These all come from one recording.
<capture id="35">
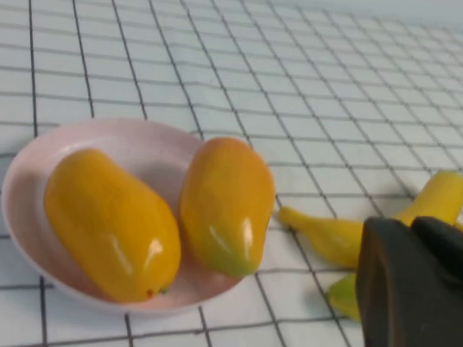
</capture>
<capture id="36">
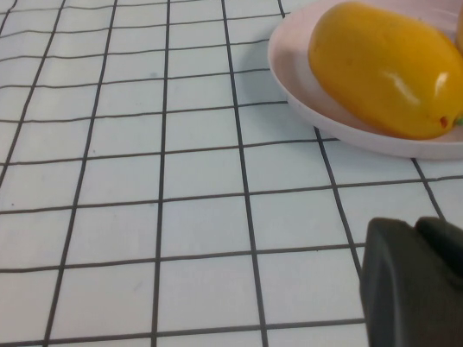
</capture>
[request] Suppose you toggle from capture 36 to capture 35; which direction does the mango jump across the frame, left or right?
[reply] left
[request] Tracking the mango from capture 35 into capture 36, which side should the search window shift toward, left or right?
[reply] right
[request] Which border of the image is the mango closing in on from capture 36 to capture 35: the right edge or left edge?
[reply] left edge
